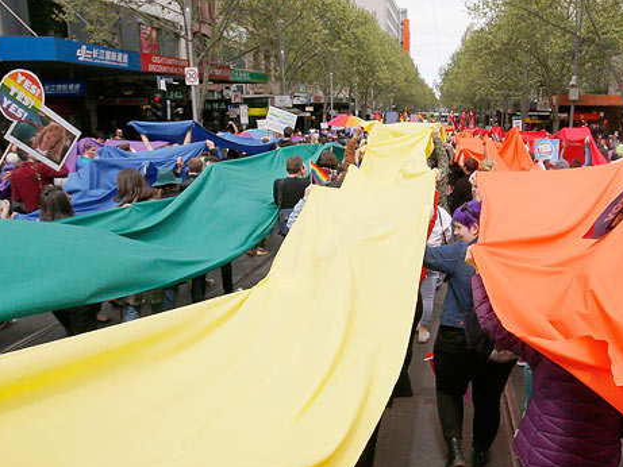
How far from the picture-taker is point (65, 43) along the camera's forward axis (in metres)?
16.1

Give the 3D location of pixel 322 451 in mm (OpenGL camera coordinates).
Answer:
(47, -873, -2046)

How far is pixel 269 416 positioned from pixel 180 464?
1.41 feet

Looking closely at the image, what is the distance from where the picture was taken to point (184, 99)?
2909 centimetres

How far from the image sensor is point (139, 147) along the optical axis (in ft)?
38.7

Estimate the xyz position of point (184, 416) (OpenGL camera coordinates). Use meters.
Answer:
(-0.54, -0.78, -2.20)

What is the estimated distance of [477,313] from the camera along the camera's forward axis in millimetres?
2879

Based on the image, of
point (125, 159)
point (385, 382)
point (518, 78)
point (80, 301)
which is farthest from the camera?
point (518, 78)

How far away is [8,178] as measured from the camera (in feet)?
26.6

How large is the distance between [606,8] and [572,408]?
2612 centimetres

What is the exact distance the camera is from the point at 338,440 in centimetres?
211

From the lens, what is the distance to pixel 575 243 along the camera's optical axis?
334cm

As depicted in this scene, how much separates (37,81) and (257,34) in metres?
24.8

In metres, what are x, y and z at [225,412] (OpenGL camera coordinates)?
(-0.37, -0.78, -2.23)

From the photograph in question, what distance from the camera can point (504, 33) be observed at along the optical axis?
29891 mm

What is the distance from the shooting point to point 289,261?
3.65 meters

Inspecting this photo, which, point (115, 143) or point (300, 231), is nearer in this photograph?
point (300, 231)

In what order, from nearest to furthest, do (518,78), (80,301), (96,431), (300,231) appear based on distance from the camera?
(96,431) < (80,301) < (300,231) < (518,78)

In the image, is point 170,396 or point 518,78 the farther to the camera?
point 518,78

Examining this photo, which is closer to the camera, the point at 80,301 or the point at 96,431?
the point at 96,431

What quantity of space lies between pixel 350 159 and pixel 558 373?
742 centimetres

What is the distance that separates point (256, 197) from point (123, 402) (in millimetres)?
4194

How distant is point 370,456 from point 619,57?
143 feet
